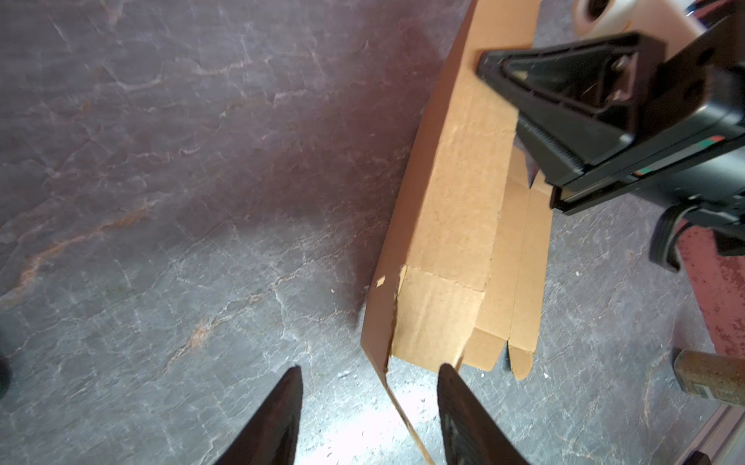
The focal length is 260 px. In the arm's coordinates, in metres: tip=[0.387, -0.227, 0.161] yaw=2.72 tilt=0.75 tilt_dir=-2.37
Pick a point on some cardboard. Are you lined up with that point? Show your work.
Cardboard: at (456, 289)
Going straight down, the gripper lands at: (311, 330)
Error right in the image ≈ 0.044 m
Error up in the image ≈ 0.031 m
Image right, in the arm's axes = (cos(yaw), sin(yaw)) = (cos(2.72), sin(2.72)) = (-0.912, 0.409)
Image up, in the arm's axes = (-sin(yaw), cos(yaw)) = (-0.409, -0.912)
Move = error right × image right + error up × image up = 0.044 × (-0.912, 0.409) + 0.031 × (-0.409, -0.912) = (-0.053, -0.010) m
Target = tip + move = (0.387, -0.227) + (-0.053, -0.010) = (0.334, -0.237) m
Distance to move = √((-0.053)² + (-0.010)²) = 0.054 m
Lined up (within 0.02 m)? 0.054 ≥ 0.02, so no
